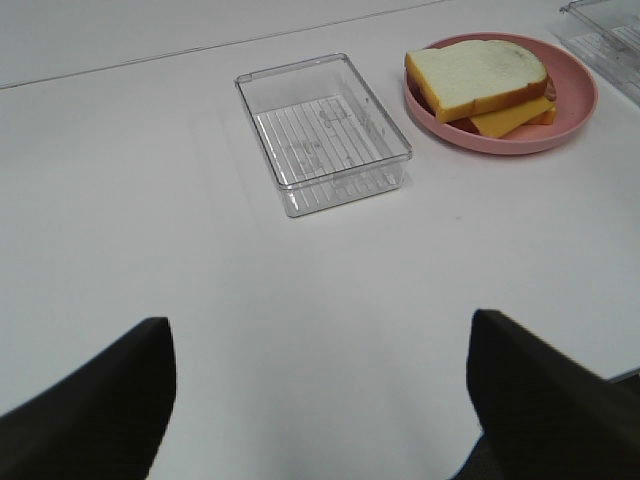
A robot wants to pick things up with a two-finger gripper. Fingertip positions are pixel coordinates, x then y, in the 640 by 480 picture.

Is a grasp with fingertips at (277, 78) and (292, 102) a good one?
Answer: Yes

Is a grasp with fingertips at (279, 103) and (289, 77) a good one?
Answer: No

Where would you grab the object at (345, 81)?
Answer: [[344, 117], [407, 130]]

